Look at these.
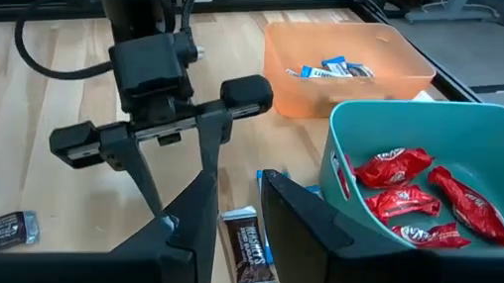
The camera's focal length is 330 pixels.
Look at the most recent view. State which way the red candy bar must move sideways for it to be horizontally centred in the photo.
Left.
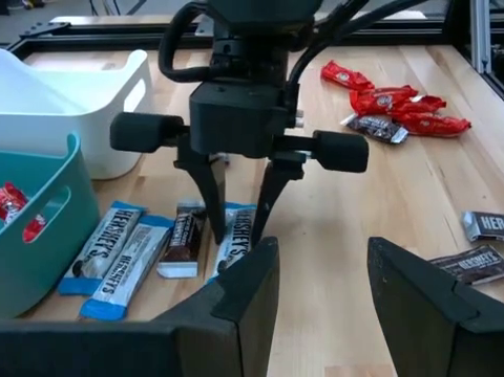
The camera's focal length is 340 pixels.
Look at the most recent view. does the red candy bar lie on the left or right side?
Right.
